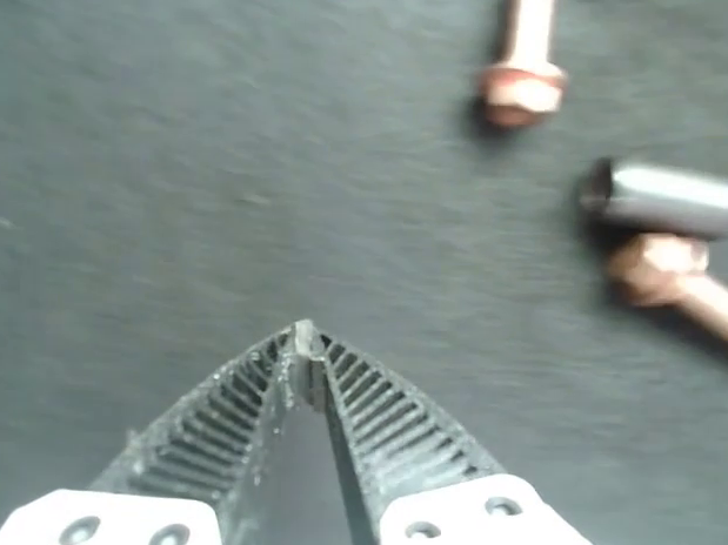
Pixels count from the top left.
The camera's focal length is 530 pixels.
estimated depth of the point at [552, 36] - 14.3 cm.
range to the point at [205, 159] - 13.2 cm.
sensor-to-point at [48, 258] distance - 12.7 cm.
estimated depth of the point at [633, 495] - 14.0 cm.
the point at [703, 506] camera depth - 14.2 cm.
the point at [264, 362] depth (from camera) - 11.3 cm.
